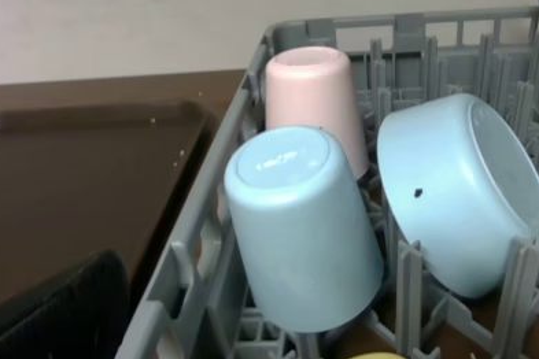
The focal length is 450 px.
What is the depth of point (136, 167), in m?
0.43
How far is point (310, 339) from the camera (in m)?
0.23
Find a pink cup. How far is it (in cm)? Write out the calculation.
Location: (309, 78)
Edge pixels: (267, 123), (356, 108)
Span in the image = √((356 - 267)² + (123 - 108)²) = 90 px
Physical span ≈ 6.0 cm
Distance from the camera = focal length × physical span / span in the image = 450 × 6.0 / 90 = 30.0 cm
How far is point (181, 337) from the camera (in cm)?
19.2
